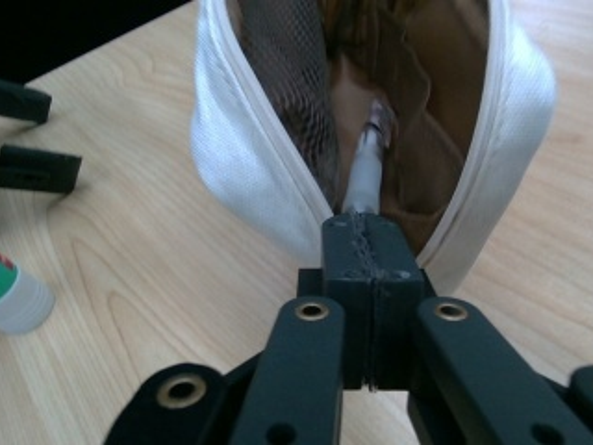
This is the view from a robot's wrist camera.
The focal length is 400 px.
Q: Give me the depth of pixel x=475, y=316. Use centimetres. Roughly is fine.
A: Approximately 7 centimetres.
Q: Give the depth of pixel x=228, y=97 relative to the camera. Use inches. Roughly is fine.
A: Approximately 4 inches.
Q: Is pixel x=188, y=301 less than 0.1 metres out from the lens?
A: No.
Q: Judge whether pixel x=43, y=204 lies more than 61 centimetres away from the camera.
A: No.
